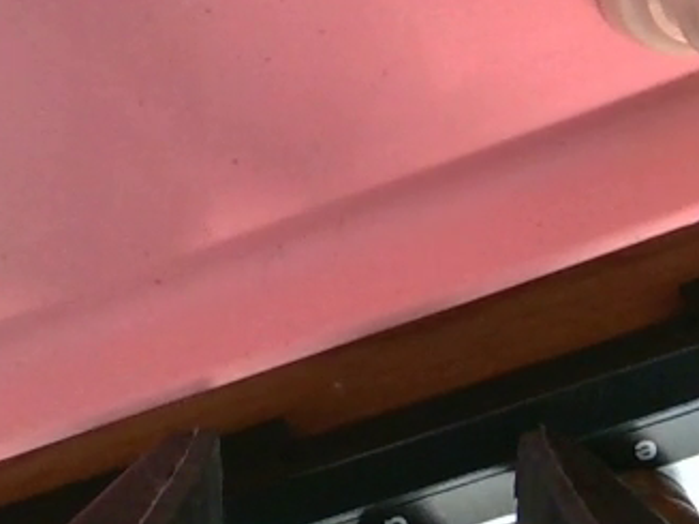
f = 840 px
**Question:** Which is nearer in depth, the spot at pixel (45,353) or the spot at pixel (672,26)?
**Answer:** The spot at pixel (672,26) is closer.

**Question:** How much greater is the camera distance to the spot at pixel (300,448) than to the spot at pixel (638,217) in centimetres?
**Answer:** That's about 2.2 cm.

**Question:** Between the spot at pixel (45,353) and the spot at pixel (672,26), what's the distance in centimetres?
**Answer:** It's about 8.2 cm.

